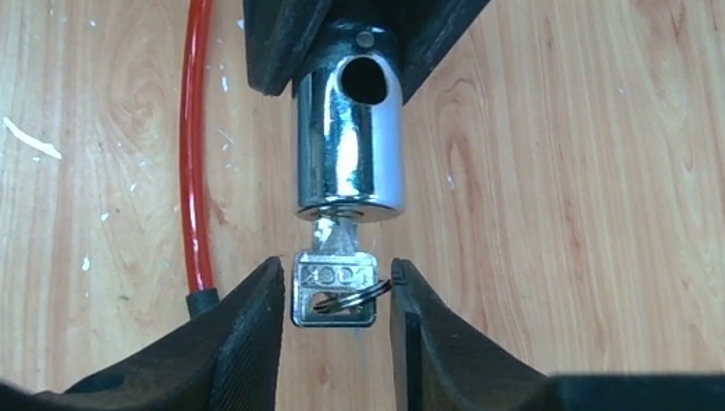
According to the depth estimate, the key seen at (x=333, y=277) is 12.2 cm from the camera.
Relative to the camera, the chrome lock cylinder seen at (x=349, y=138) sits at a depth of 12.2 cm.
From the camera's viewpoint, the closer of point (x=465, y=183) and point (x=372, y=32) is point (x=372, y=32).
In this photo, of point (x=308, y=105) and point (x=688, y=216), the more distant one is point (x=688, y=216).
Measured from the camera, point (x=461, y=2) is 12.1 cm away.
